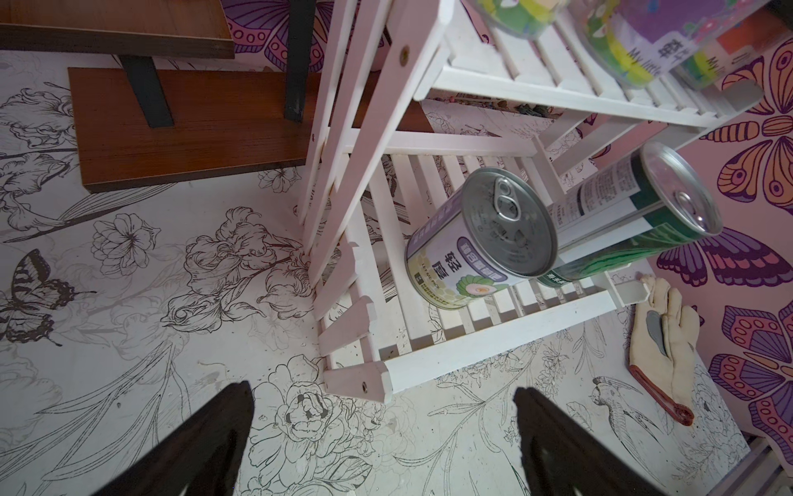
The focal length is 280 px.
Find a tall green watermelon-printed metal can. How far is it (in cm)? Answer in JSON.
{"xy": [642, 207], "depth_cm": 19.2}
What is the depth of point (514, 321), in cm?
23.8
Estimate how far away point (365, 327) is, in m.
0.171
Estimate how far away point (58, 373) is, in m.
0.229
